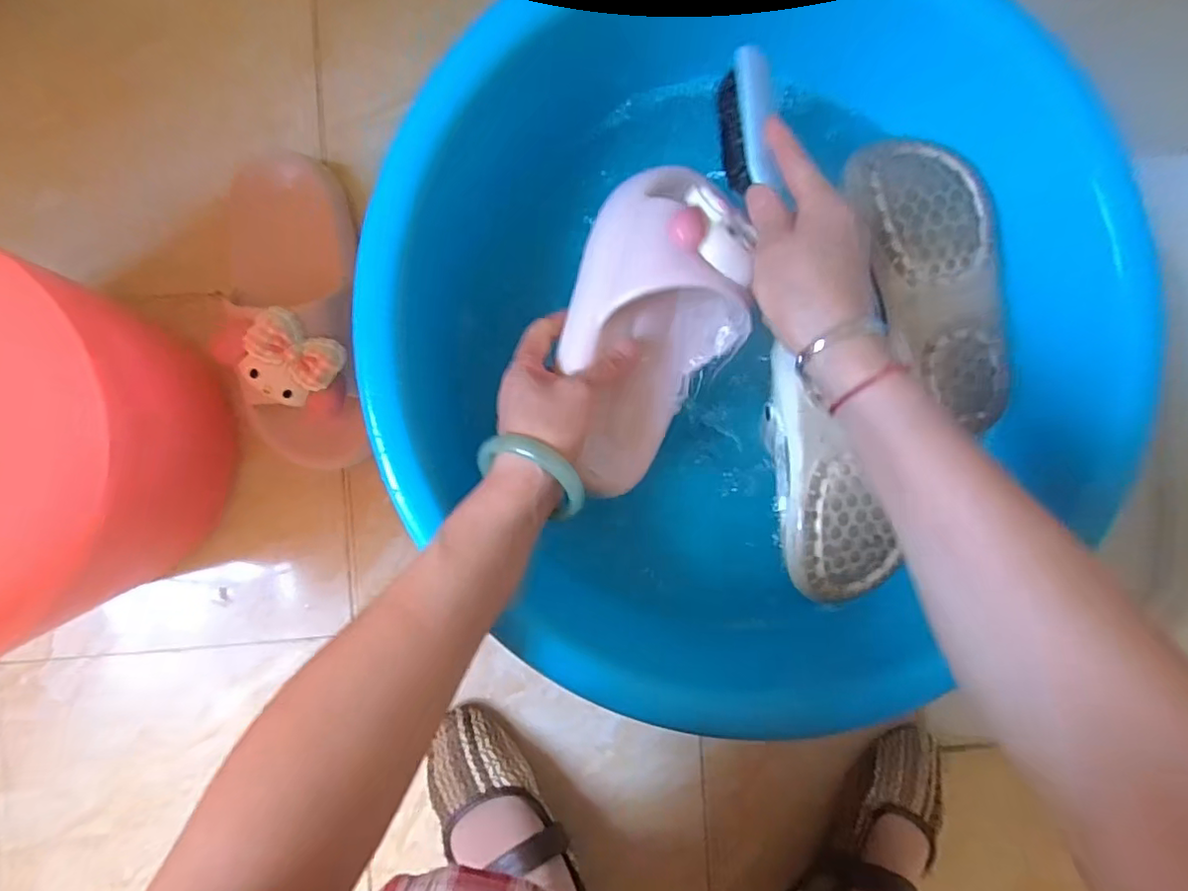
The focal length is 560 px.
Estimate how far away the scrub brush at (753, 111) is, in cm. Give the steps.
Opposite edges: (740, 46), (754, 185)
Actual size across the line of sight ≈ 8.6 cm
Apparent size = sqrt((754 - 740)^2 + (185 - 46)^2) = 140 px
Depth = focal length * actual size / apparent size = 560 * 8.6 / 140 = 34.4 cm
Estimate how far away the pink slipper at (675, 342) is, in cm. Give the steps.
Opposite edges: (696, 171), (606, 496)
Actual size across the line of sight ≈ 22.9 cm
Apparent size = sqrt((696 - 606)^2 + (496 - 171)^2) = 337 px
Depth = focal length * actual size / apparent size = 560 * 22.9 / 337 = 38.1 cm
